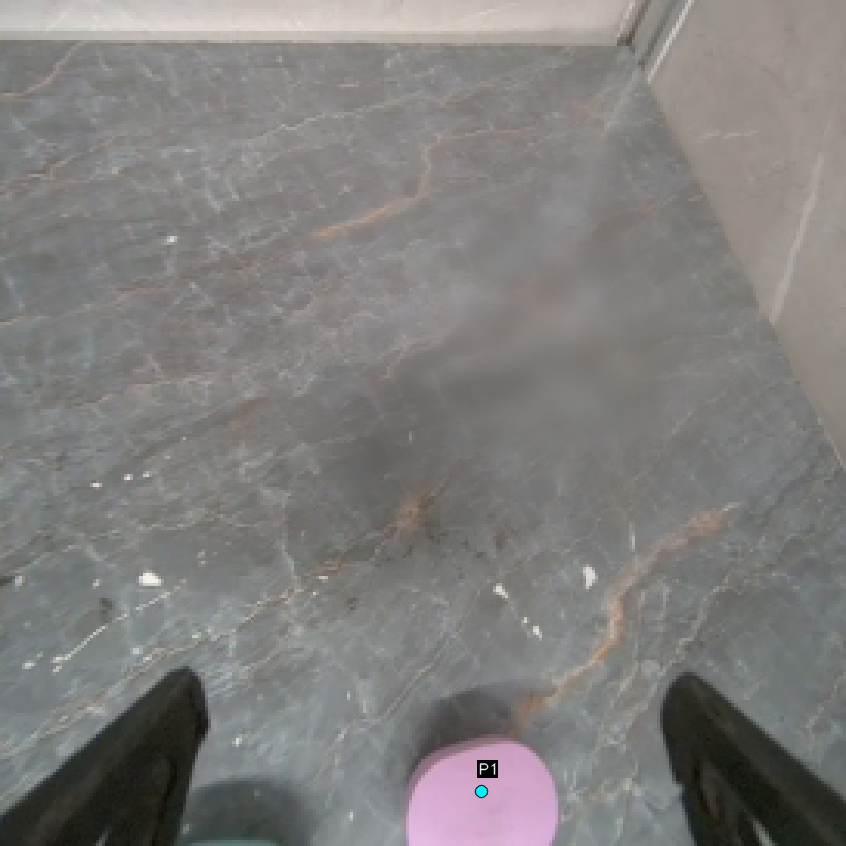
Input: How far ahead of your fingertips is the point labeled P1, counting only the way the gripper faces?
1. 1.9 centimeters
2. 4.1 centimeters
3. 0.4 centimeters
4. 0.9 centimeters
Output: 2
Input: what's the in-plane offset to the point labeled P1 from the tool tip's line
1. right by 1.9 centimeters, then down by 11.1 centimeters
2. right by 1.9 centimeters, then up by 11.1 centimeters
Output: 1
